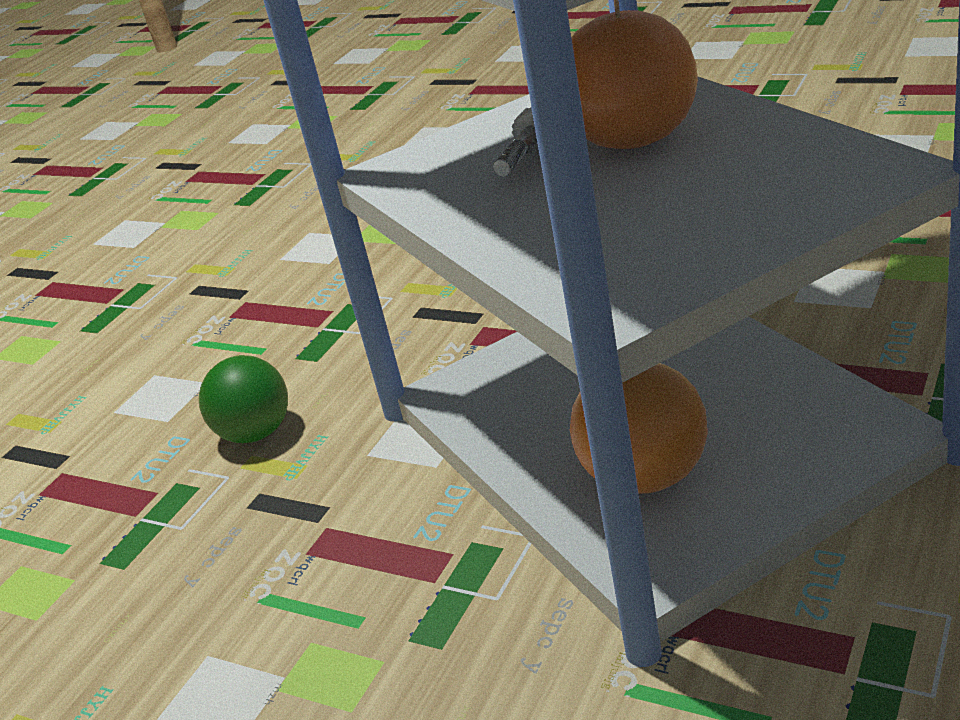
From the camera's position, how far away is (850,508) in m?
0.595

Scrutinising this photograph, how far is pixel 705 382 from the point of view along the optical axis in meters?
0.695

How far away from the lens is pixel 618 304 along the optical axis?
494 millimetres

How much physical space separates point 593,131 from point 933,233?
1.119ft

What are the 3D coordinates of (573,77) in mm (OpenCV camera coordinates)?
(32, -95, 393)

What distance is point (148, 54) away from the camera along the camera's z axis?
60.74 inches

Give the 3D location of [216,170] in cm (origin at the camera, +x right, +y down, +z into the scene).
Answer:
(-26.2, -18.9, 116.2)

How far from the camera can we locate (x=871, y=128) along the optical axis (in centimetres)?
96.8

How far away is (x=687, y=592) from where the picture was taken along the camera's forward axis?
560 mm

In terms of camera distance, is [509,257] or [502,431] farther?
[502,431]

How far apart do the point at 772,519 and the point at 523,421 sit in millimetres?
168

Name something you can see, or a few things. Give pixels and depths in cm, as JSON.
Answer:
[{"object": "ball", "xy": [243, 399], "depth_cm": 72.5}]

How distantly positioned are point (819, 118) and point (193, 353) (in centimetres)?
48.6

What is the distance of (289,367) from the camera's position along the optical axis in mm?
829

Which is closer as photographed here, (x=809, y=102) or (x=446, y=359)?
(x=446, y=359)

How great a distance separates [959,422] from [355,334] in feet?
1.382

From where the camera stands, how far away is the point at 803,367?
69.0 centimetres

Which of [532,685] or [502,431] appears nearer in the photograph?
[532,685]
